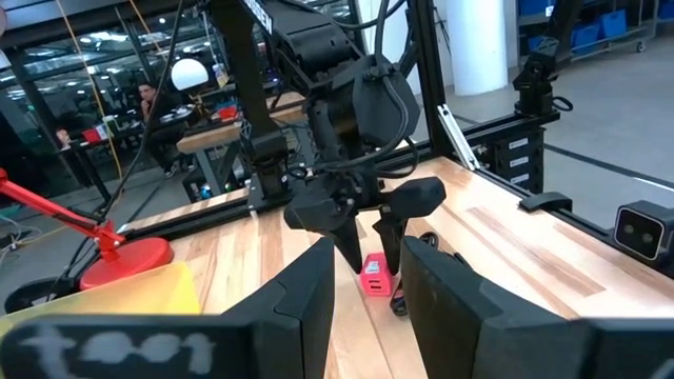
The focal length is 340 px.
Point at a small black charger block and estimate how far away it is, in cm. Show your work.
Position in the image: (645, 220)
Edge pixels: (643, 200), (643, 262)
Size in pixels = 262 - 200 = 62 px
Actual size: about 6.3 cm
Distance from the camera = focal length * actual size / size in pixels = 340 * 6.3 / 62 = 34.5 cm
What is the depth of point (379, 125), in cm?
29.2
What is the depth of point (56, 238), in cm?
336.9
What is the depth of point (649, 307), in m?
0.299
